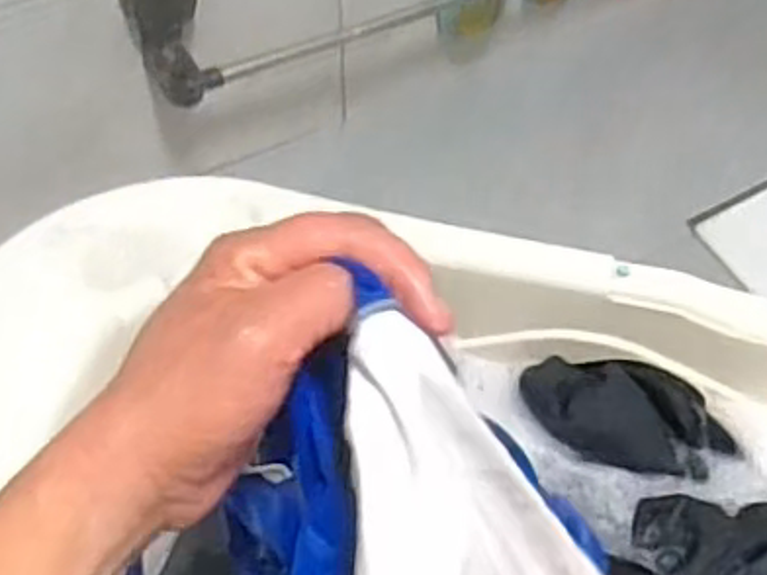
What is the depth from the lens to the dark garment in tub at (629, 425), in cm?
84.2
